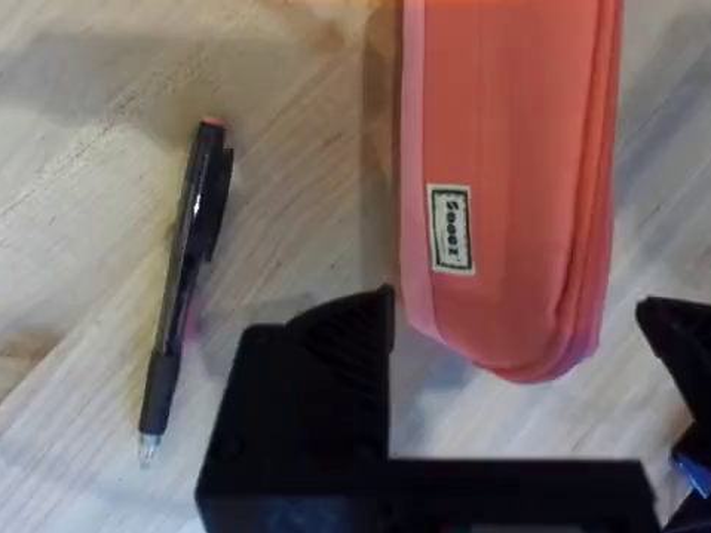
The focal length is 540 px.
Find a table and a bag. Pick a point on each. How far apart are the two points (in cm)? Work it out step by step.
Table: pixel (46, 177), depth: about 20.0 cm
Bag: pixel (511, 177), depth: about 18.5 cm
Difference across the image: about 16.9 cm
Depth difference = 20.0 - 18.5 = 1.5 cm
Total distance = sqrt(difference across the image^2 + depth difference^2) = sqrt(16.9^2 + 1.5^2) = 17.0 cm
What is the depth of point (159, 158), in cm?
21.3
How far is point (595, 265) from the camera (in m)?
0.18
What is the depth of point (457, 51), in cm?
19.2
